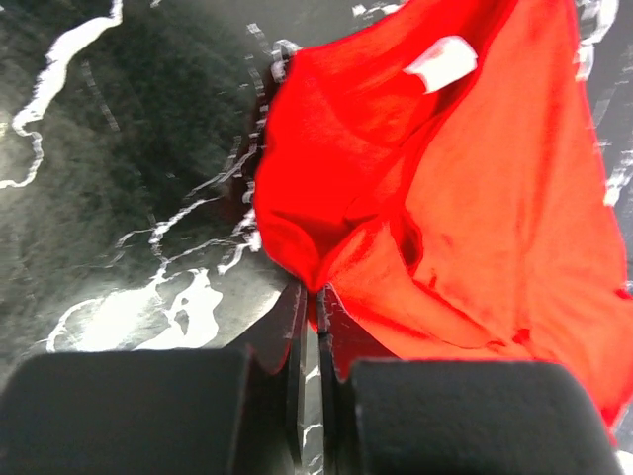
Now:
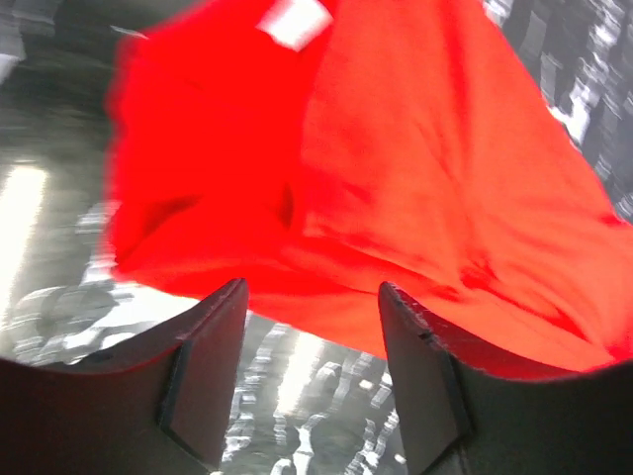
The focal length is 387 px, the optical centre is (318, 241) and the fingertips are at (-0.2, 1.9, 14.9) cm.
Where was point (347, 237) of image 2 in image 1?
[440, 285]
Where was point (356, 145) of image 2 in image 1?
[458, 200]
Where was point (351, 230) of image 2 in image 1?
[444, 279]
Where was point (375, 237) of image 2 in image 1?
[459, 288]
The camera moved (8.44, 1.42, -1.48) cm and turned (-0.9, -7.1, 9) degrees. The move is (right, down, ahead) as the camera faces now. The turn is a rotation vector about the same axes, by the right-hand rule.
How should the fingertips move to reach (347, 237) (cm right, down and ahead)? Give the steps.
Same point in image 1: (440, 285)
Lens distortion: small
With the camera's turn undone = (440, 285) rotated by (0.9, 7.1, -9) degrees = (500, 256)
Disparity in x = 500 − 347 = 153 px
Pixels from centre = 500 − 318 = 182 px
Depth = (focal length × move right − pixels from centre × move ahead) ÷ disparity = (387 × 8.44 − 182 × (-1.48)) ÷ 153 = (3266.28 − (-269.36)) ÷ 153 = 3535.64 ÷ 153 = 23.1 cm
Right of the camera = (x − centre x) × depth ÷ focal length = (347 − 318) × 23.1 ÷ 387 = 1.7 cm
Down from the camera = (y − centre y) × depth ÷ focal length = (237 − 241) × 23.1 ÷ 387 = -0.2 cm
From the fingertips = (right, down, depth) − fingertips = (1.7, -0.2, 23.1) − (-0.2, 1.9, 14.9) = (1.9, -2.1, 8.2) cm
Would the fingertips close on that exact spot? no
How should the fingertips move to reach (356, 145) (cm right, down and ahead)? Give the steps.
Same point in image 1: (458, 200)
Lens distortion: small
With the camera's turn undone = (458, 200) rotated by (0.9, 7.1, -9) degrees = (506, 165)
Disparity in x = 506 − 356 = 150 px
Pixels from centre = 506 − 318 = 188 px
Depth = (focal length × move right − pixels from centre × move ahead) ÷ disparity = (387 × 8.44 − 188 × (-1.48)) ÷ 150 = (3266.28 − (-278.24)) ÷ 150 = 3544.52 ÷ 150 = 23.6 cm
Right of the camera = (x − centre x) × depth ÷ focal length = (356 − 318) × 23.6 ÷ 387 = 2.3 cm
Down from the camera = (y − centre y) × depth ÷ focal length = (145 − 241) × 23.6 ÷ 387 = -5.9 cm
From the fingertips = (right, down, depth) − fingertips = (2.3, -5.9, 23.6) − (-0.2, 1.9, 14.9) = (2.5, -7.8, 8.7) cm
Would the fingertips close on that exact spot? no
